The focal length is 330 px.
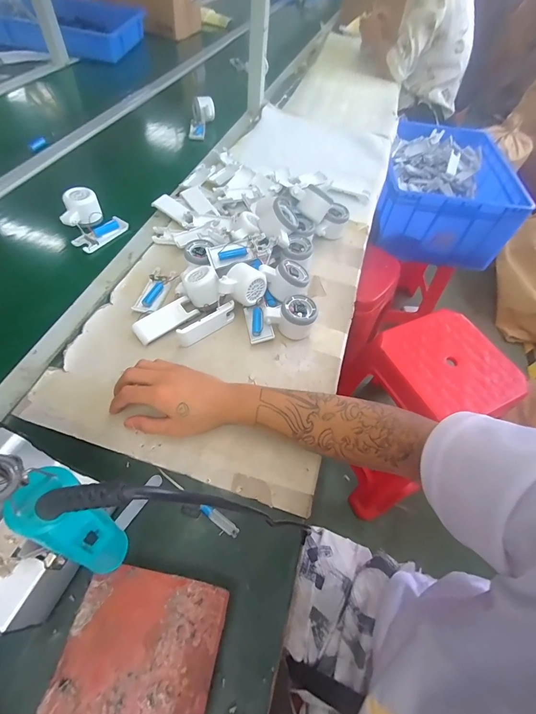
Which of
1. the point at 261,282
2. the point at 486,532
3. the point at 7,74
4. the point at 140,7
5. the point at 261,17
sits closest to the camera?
the point at 486,532

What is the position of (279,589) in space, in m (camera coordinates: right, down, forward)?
(0.013, 0.252, 0.357)

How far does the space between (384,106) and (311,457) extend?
1289 millimetres

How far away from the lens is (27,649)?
30.4 cm

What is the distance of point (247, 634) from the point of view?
1.083 feet

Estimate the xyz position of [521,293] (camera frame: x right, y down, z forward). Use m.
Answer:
(1.241, -0.311, 1.610)

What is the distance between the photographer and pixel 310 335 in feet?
1.841

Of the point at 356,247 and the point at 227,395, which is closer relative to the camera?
the point at 227,395

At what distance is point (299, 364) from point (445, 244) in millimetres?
848

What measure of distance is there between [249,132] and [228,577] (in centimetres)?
107.8

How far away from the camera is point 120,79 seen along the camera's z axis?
1.206m

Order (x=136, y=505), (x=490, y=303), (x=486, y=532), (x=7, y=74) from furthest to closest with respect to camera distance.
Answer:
(x=490, y=303), (x=7, y=74), (x=136, y=505), (x=486, y=532)

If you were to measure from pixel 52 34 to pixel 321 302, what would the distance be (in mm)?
1308

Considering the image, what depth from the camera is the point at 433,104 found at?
136.5cm

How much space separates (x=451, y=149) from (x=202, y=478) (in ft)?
4.721

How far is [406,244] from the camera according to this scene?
3.465 feet

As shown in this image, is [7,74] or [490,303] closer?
[7,74]

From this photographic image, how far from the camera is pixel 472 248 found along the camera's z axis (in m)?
1.068

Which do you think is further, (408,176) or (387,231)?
(408,176)

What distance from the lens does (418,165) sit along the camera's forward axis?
1221 mm

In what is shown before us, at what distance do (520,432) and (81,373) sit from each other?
51.5 cm

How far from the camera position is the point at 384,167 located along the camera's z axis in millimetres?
873

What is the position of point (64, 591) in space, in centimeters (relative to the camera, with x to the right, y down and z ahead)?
(-20.7, 23.9, 33.6)
